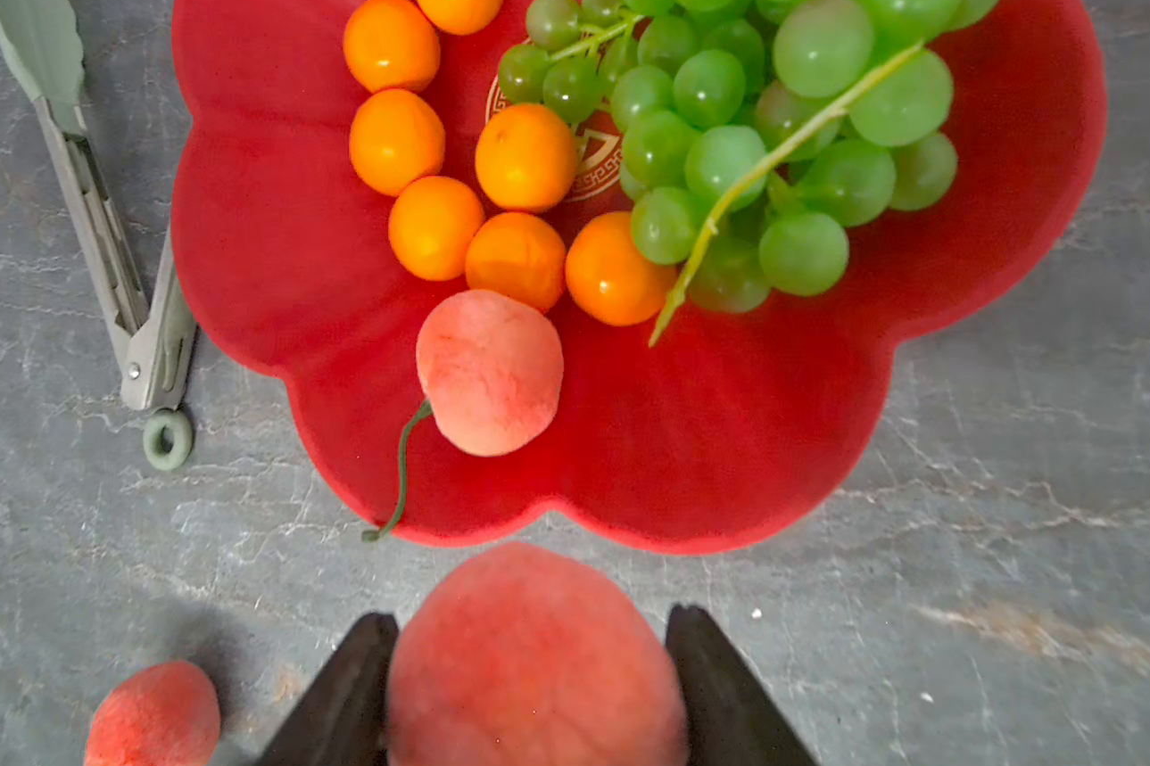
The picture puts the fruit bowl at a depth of 5.9 inches.
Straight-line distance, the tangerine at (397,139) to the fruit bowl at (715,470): 5.3 inches.
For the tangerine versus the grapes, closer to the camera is the grapes.
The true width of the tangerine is 1.3 inches.
